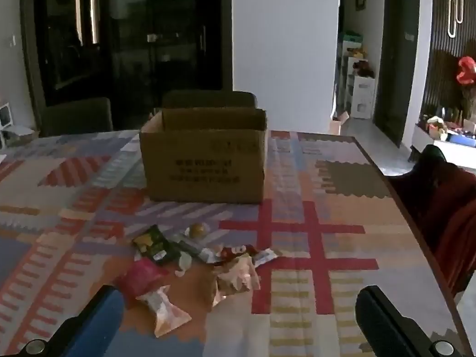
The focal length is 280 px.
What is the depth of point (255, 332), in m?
0.321
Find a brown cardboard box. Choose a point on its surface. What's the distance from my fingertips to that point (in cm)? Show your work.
Where the fingertips would meet: pixel (242, 281), depth ≈ 12.9 cm
Brown cardboard box: pixel (199, 153), depth ≈ 49.0 cm
Ahead = object depth - fingertip depth = 49.0 - 12.9 = 36.1 cm
Right of the fingertips ≈ -7.4 cm
Down from the fingertips ≈ -12.4 cm
Straight-line distance = √(ahead² + right² + down²) = √(36.1² + (-7.4)² + (-12.4)²) = 38.9 cm
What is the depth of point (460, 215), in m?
0.446
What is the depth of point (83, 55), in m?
1.637
